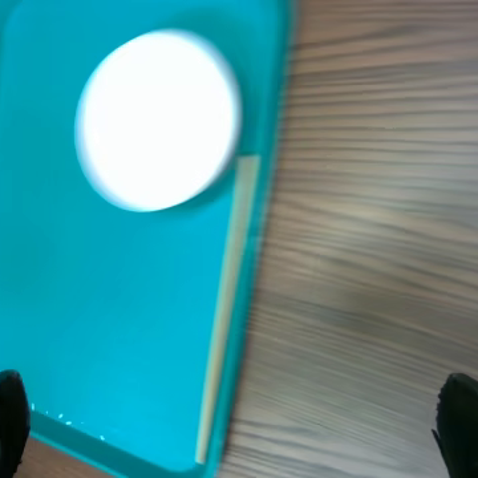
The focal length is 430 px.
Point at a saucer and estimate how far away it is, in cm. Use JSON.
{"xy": [159, 121], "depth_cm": 32.7}
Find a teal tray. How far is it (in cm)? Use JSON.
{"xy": [77, 333], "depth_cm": 38.5}
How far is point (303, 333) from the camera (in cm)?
30.6
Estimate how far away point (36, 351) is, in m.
0.406
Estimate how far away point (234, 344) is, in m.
0.321
